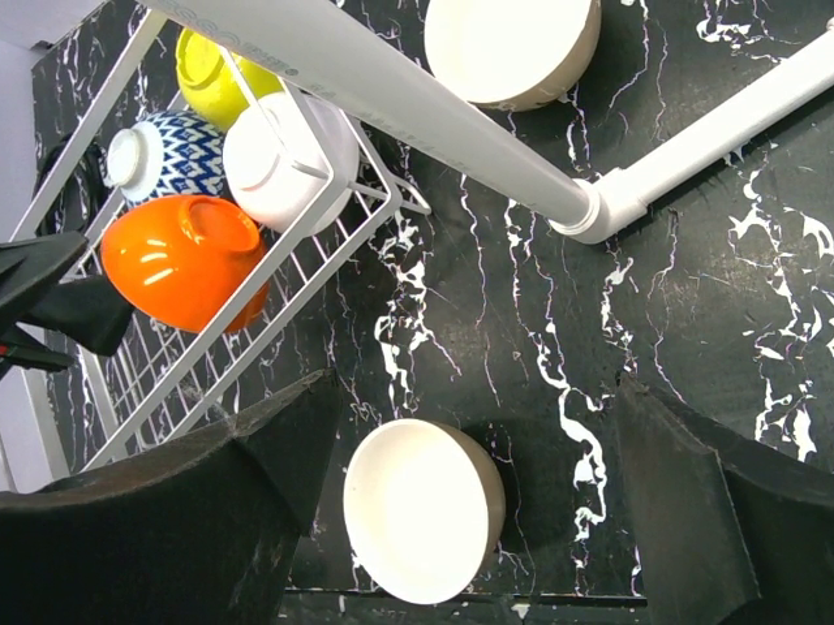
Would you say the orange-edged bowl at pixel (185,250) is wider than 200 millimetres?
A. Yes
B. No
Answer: B.
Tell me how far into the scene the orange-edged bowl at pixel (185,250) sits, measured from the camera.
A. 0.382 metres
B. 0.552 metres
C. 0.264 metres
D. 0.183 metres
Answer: A.
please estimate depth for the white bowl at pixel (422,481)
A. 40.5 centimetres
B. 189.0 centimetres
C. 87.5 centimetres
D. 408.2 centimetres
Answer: A.
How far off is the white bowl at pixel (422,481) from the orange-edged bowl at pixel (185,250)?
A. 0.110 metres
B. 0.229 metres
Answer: B.
